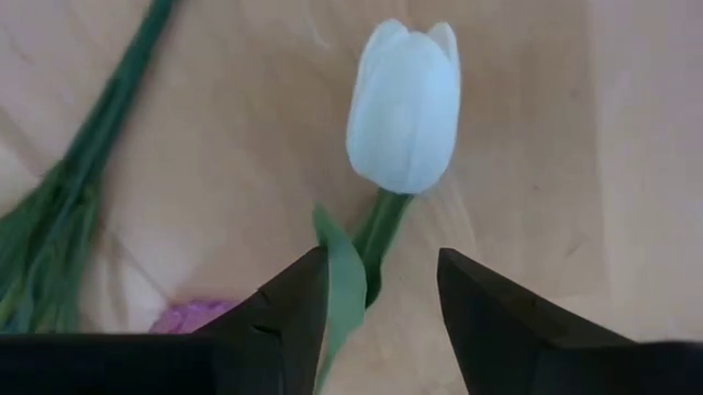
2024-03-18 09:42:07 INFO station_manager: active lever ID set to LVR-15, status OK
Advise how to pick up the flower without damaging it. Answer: Grip it gently by the stem
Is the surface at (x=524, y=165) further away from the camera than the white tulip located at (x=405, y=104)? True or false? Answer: true
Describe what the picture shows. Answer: A white tulip with green leaves lies on a light wooden-looking surface near two dark gripper fingers, with green stems on the left and part of something purple at the bottom.
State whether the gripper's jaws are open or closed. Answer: Open
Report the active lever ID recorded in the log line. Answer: The active lever ID is LVR-15.
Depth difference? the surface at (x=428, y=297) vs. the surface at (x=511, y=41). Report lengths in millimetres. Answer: 52mm
